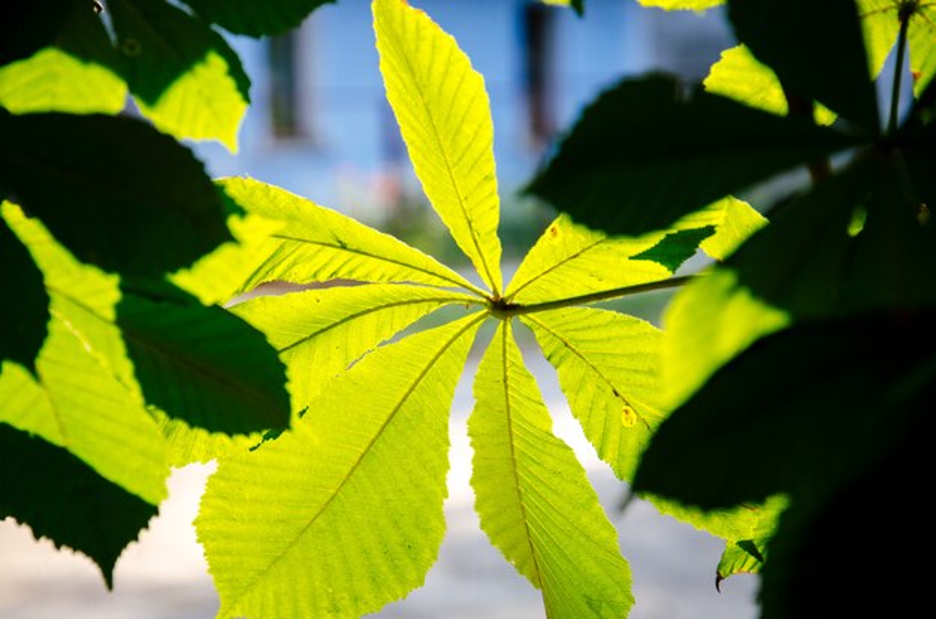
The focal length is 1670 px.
Question: Would you say the dark green leaf at column 669, row 154 is wider than 2 cm? Yes or no?
Answer: yes

Question: The dark green leaf at column 669, row 154 — real length?
Answer: approximately 10.0 cm

Question: The yellow-green leaflet at column 329, row 244 and the dark green leaf at column 669, row 154: which one is nearer to the camera?
Answer: the dark green leaf

